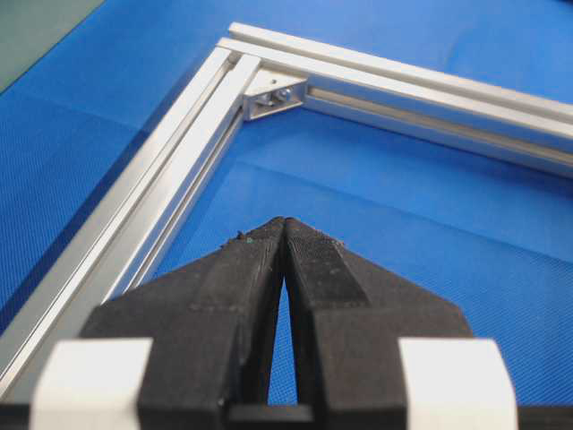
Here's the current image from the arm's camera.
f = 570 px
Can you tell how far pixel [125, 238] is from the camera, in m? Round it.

Around 0.25 meters.

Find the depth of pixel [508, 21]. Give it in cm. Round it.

I'd estimate 43 centimeters.

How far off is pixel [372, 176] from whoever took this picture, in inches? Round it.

Approximately 12 inches.

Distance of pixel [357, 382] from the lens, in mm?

63 millimeters.

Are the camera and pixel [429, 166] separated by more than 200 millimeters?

Yes.

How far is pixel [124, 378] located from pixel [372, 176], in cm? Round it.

It comes to 26 centimeters.

